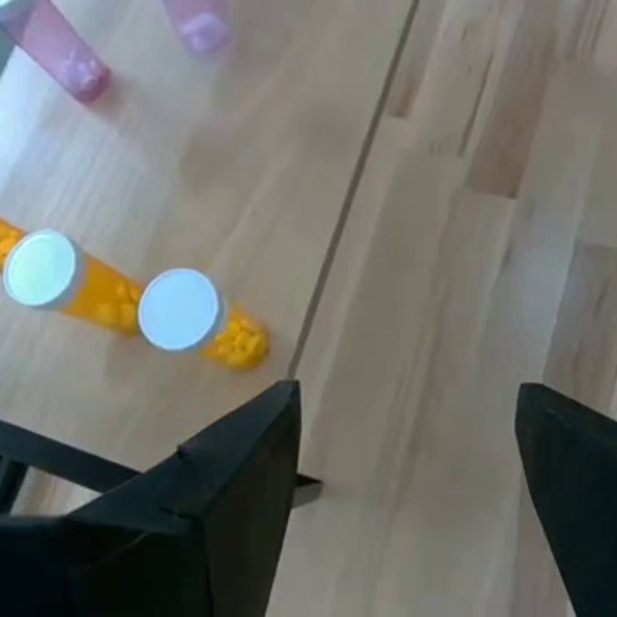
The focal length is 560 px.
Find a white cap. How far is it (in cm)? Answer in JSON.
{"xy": [180, 314], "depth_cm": 17.0}
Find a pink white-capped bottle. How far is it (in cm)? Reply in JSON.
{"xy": [59, 52], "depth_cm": 24.7}
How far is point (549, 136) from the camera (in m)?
0.40
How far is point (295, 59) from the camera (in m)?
0.26
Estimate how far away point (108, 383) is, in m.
0.23
